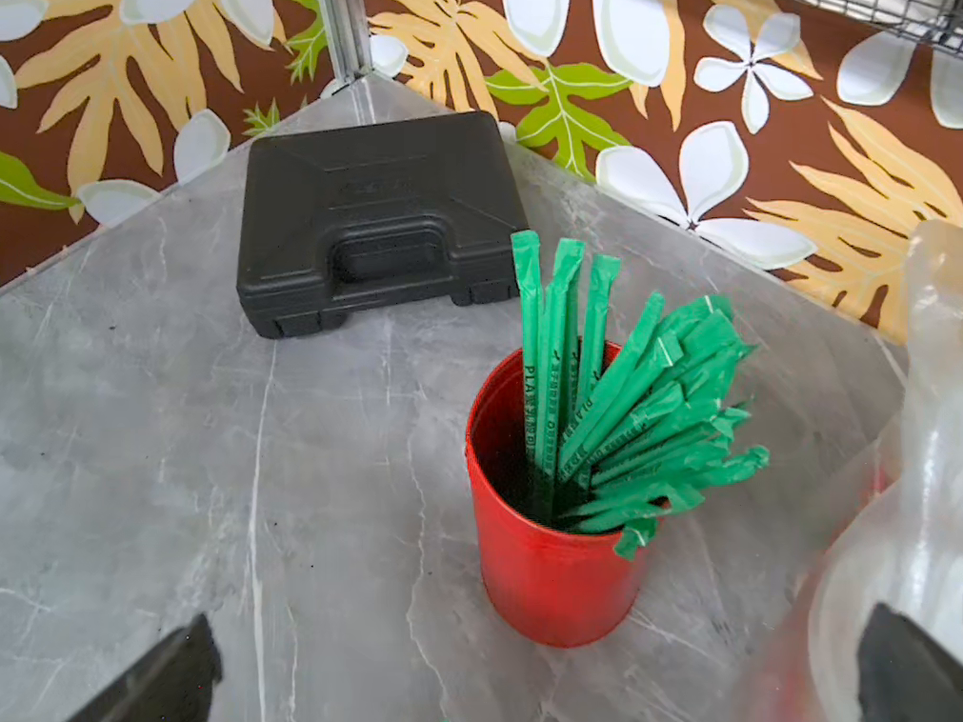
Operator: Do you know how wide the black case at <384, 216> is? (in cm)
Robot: roughly 23 cm
